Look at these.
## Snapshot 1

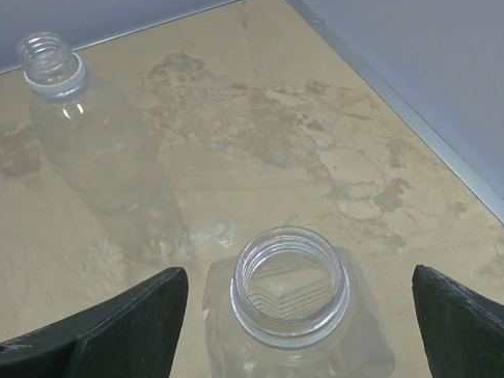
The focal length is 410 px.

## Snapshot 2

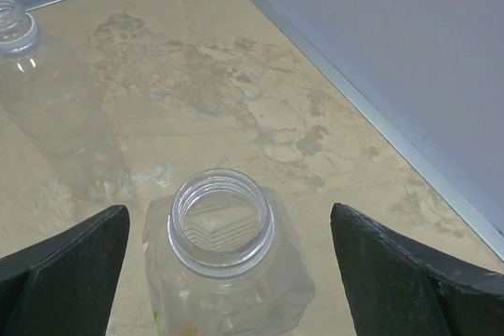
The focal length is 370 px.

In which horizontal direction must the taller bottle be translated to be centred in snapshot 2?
Right.
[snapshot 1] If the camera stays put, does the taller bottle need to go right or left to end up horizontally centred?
Right.
